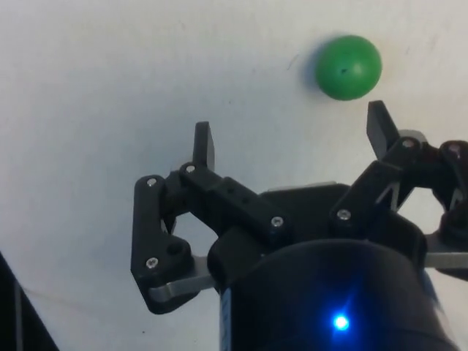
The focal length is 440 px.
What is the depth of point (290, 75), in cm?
33.6
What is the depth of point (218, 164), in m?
0.389
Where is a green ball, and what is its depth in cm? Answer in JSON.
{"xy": [349, 67], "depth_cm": 29.2}
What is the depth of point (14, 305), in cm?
52.5
